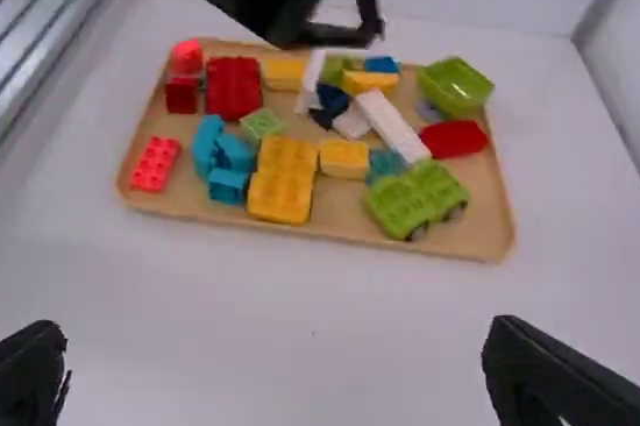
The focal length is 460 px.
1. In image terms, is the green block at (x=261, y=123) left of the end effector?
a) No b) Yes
b
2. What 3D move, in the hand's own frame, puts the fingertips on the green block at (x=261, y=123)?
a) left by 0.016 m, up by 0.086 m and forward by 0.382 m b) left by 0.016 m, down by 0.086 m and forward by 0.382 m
b
